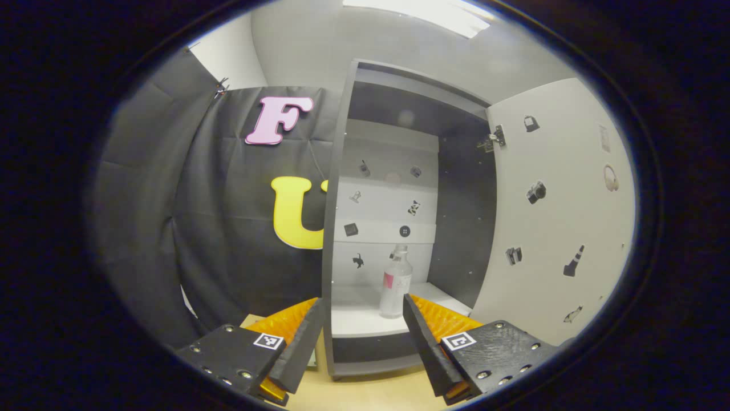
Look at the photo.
Camera distance of the cabinet located at x=341, y=229?
A: 55.2 cm B: 106.9 cm
A: 55.2 cm
What's the distance to the surface at x=228, y=135 from the camera position?
A: 30.7 cm B: 136.5 cm C: 64.7 cm D: 14.5 cm
C: 64.7 cm
What's the camera's distance to the surface at x=309, y=110?
A: 137.6 cm B: 241.7 cm C: 78.3 cm
C: 78.3 cm
